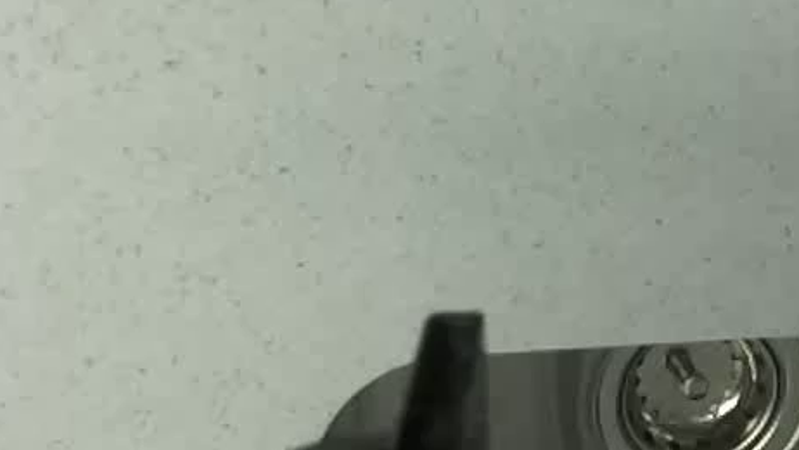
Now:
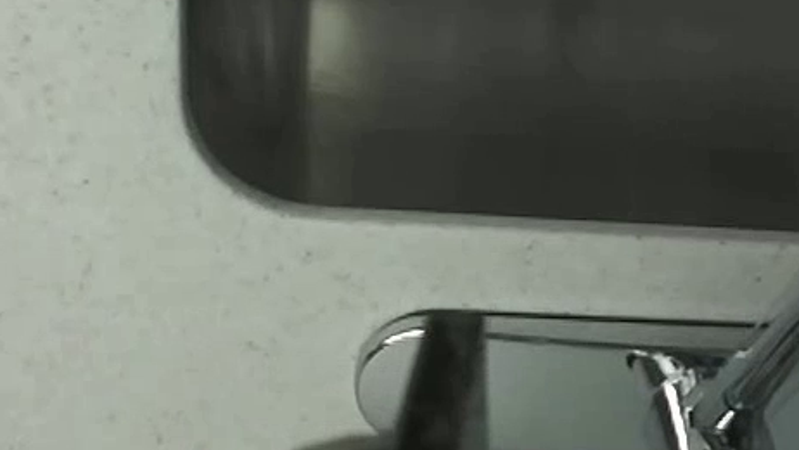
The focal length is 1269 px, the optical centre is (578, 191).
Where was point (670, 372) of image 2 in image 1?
out of view
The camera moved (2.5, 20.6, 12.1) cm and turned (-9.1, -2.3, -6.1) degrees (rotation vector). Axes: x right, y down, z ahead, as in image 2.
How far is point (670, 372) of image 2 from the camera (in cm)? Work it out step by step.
Same point in image 1: out of view, so can't triangulate
Depth by eye ≈ 46.6 cm
